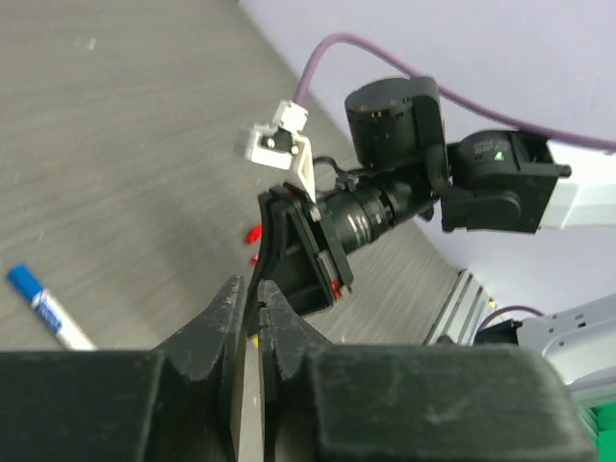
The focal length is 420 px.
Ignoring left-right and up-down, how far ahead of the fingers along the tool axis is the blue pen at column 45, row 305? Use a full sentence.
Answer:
Ignoring sideways offset, the blue pen at column 45, row 305 is ahead of the fingertips along the tool axis by 0.09 m.
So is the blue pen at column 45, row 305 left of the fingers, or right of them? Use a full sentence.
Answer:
Aligning the TCP with the blue pen at column 45, row 305 requires a shift to the left.
